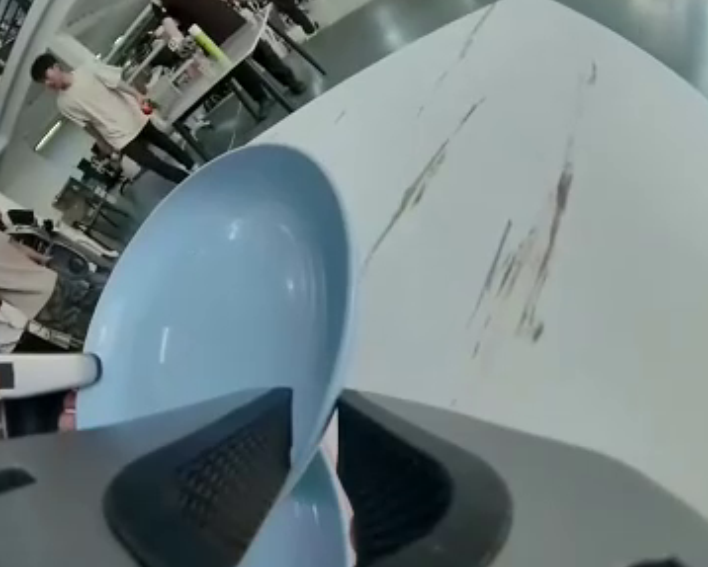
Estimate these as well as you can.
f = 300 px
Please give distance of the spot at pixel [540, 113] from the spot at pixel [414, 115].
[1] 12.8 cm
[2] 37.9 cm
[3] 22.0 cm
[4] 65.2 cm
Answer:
[1]
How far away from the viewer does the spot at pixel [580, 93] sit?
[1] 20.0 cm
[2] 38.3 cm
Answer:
[1]
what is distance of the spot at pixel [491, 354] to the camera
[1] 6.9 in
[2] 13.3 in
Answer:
[1]
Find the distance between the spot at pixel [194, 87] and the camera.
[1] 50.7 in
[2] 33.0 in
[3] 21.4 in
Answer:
[1]
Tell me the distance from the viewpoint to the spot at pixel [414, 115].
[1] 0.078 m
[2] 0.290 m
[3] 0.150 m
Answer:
[2]
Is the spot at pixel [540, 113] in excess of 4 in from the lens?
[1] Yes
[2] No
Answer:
[1]
